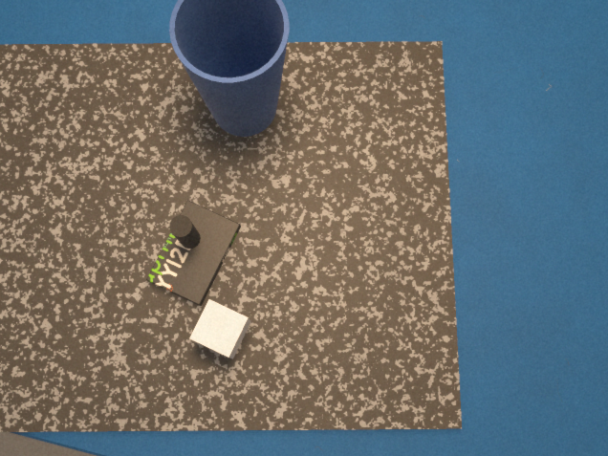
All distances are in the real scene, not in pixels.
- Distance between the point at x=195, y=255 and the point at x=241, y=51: 14.7 cm
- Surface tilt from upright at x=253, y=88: 5 degrees
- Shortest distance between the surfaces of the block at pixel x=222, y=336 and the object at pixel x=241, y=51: 12.2 cm
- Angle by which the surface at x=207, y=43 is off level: 84 degrees
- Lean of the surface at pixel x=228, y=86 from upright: 4 degrees
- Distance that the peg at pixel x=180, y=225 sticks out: 3.9 cm
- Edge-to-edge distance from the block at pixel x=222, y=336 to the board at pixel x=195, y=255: 0.8 cm
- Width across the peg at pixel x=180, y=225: 1.5 cm
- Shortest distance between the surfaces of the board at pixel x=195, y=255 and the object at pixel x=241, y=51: 5.9 cm
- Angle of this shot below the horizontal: 77 degrees
